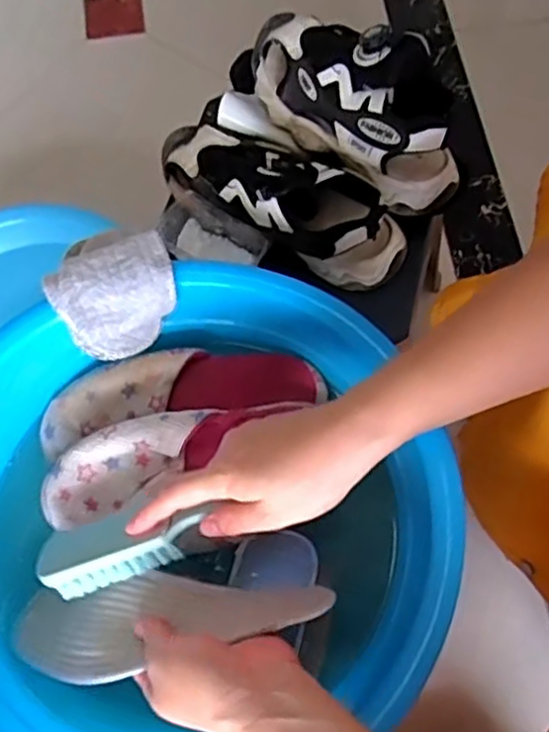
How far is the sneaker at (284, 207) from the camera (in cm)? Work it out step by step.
Edges: (168, 136), (401, 263)
Real span across the view ≈ 23.6 cm
Apparent span = √((401 − 168)² + (263 − 136)²) = 265 px
Focal length ≈ 670 px
Depth = focal length × real span / apparent span = 670 × 23.6 / 265 = 59.7 cm
